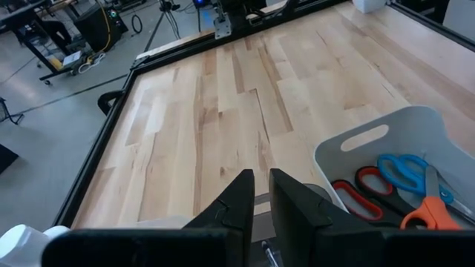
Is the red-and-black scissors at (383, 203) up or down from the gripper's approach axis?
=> down
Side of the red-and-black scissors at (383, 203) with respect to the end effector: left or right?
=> right
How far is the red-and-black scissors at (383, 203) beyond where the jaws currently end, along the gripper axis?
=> 13.0 centimetres
